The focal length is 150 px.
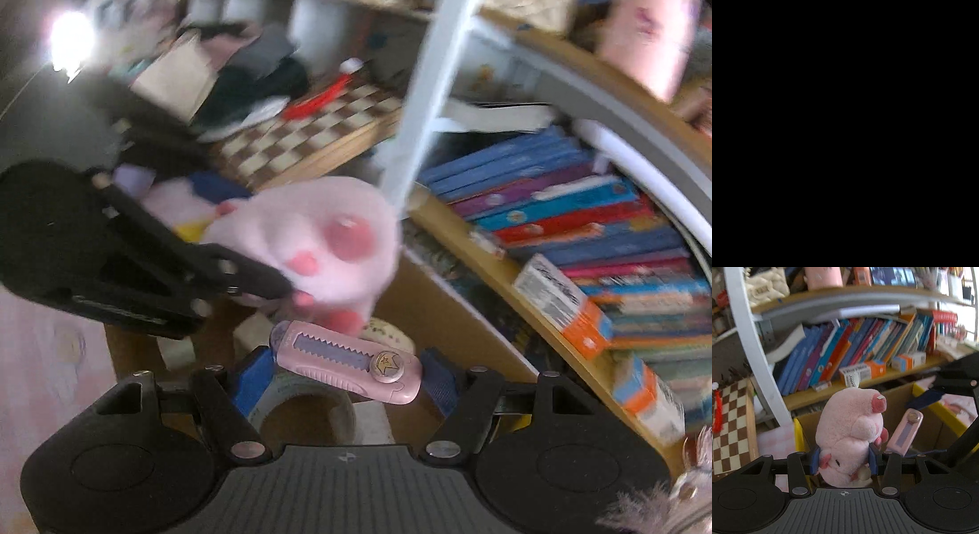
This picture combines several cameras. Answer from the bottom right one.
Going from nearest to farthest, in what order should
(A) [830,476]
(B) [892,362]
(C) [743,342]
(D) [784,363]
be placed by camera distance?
1. (A) [830,476]
2. (C) [743,342]
3. (D) [784,363]
4. (B) [892,362]

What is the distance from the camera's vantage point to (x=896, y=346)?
50.2cm

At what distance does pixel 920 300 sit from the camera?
2.024 feet

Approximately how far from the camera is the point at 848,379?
453mm

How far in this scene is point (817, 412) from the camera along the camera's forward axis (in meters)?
0.254

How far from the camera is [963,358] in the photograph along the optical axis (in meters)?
0.134

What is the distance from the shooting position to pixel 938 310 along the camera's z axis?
0.521m

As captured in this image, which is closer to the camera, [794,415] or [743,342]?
[743,342]

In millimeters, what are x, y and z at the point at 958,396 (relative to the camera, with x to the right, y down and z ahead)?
(366, -18, 400)

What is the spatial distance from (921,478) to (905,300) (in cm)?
72.3

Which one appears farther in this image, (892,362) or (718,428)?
(892,362)

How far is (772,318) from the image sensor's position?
49.3cm

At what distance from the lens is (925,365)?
521 mm

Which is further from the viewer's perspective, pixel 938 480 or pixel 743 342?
pixel 743 342

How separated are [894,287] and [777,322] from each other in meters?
0.439

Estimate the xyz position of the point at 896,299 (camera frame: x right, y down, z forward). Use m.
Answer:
(0.217, -0.437, 0.533)

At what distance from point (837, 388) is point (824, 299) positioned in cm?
28.3

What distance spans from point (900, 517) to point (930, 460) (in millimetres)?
52

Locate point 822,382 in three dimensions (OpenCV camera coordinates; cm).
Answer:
(-7.1, -5.6, 47.4)

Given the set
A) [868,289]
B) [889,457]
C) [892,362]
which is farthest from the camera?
[892,362]

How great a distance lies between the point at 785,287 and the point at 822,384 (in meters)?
0.304

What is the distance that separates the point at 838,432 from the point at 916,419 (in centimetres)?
10.2

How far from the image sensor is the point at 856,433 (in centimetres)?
12.9
